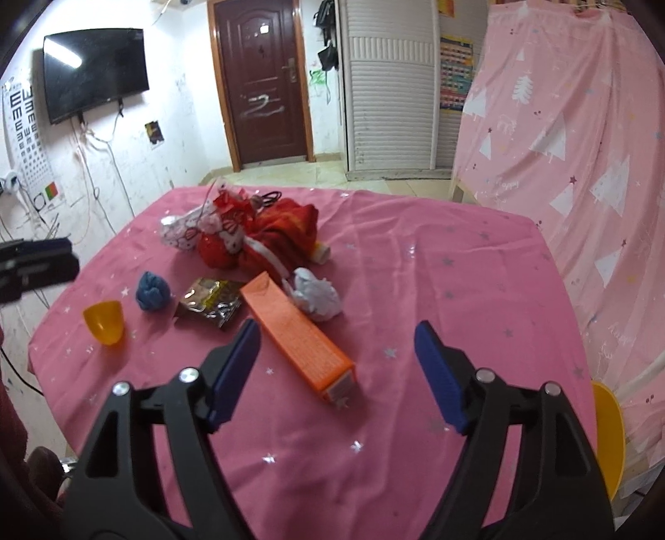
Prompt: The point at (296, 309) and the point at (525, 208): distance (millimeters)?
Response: About 1219 millimeters apart.

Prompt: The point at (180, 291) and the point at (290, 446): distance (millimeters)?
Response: About 163 millimeters apart.

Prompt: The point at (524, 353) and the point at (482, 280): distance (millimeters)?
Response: About 73 millimeters apart.

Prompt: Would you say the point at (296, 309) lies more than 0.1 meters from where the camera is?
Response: yes

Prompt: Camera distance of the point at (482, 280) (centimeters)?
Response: Estimated at 18.8 centimeters.

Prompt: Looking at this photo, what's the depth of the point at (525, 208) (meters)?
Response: Depth: 0.929 meters.

